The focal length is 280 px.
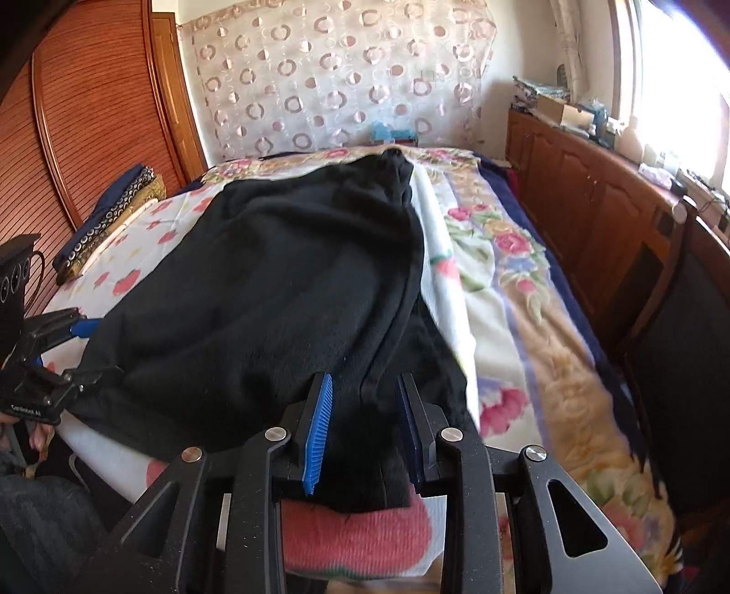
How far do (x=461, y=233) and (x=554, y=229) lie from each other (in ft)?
3.035

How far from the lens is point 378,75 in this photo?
1.411 m

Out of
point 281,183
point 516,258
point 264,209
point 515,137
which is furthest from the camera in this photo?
point 515,137

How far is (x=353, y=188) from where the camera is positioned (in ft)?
0.808

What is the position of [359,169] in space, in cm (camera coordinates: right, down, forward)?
(-0.3, -15.7, 28.0)

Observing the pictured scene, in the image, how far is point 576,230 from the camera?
39.32 inches

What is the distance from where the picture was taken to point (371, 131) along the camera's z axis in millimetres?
1726

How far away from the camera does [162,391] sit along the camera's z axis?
0.137 meters

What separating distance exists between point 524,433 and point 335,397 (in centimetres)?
35.3

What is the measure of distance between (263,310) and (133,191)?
1.814 ft

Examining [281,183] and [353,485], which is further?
[281,183]

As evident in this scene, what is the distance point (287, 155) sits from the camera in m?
1.337

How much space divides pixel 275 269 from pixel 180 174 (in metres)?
1.490

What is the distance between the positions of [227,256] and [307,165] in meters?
1.165

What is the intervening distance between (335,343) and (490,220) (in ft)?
2.555

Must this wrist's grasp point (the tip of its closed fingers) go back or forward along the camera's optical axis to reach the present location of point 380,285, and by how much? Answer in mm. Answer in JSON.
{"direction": "forward", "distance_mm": 48}

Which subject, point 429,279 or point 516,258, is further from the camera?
point 516,258

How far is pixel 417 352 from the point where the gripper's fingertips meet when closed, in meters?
0.041

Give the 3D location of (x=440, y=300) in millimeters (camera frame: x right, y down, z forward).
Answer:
(53, -10, 186)

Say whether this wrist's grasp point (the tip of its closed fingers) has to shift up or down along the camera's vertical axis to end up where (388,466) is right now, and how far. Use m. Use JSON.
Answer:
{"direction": "down", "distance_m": 0.032}

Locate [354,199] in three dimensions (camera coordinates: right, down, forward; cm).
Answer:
(-0.7, -10.1, 23.5)

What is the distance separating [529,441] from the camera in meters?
0.332

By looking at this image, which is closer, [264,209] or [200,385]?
[200,385]

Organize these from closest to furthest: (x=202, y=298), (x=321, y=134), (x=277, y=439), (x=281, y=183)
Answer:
(x=277, y=439) < (x=202, y=298) < (x=281, y=183) < (x=321, y=134)

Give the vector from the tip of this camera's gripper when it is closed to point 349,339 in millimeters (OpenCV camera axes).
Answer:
(-8, -24, 20)

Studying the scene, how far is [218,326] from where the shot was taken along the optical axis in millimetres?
160

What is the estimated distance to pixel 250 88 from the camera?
148.3 cm
